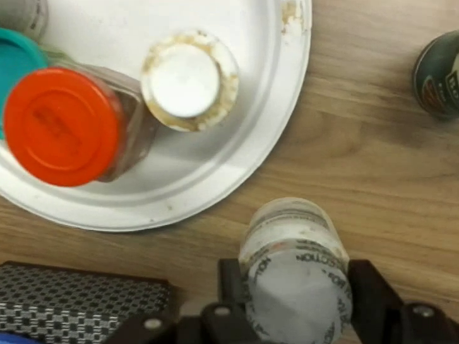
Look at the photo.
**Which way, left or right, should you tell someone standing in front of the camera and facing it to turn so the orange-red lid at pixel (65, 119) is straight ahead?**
right

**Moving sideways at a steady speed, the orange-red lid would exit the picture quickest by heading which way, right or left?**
left

